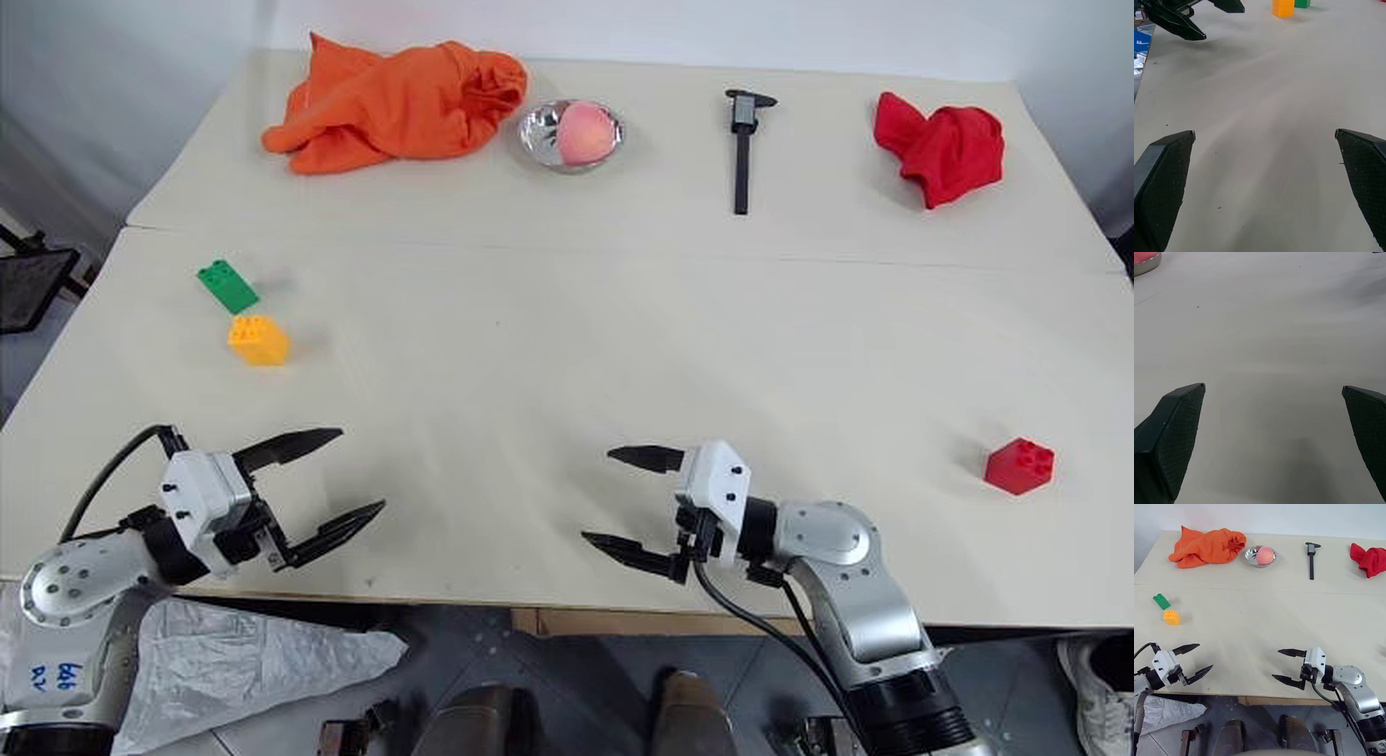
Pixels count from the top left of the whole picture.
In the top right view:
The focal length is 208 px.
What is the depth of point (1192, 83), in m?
0.209
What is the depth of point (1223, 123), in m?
0.162
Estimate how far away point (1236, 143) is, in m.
0.146
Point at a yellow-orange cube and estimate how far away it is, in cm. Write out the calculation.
Position in the image: (1283, 8)
Edges: (1272, 11), (1293, 11)
Size in the image = 1293 − 1272 = 21 px
Physical size ≈ 4.0 cm
Depth = focal length × physical size ÷ size in the image = 208 × 4.0 ÷ 21 = 39.6 cm
